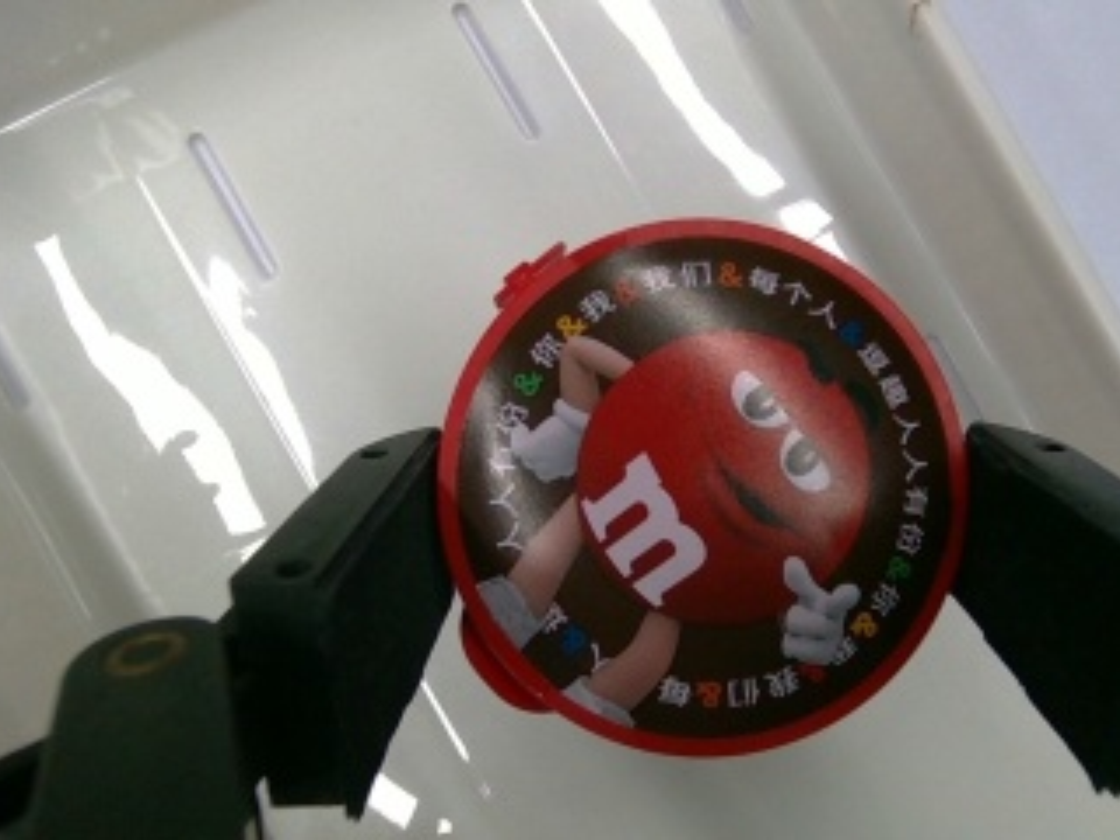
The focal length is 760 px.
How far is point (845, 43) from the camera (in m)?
0.163
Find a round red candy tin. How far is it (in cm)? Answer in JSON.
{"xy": [705, 460], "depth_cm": 8.2}
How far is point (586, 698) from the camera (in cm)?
8.0
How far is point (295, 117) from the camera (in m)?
0.164
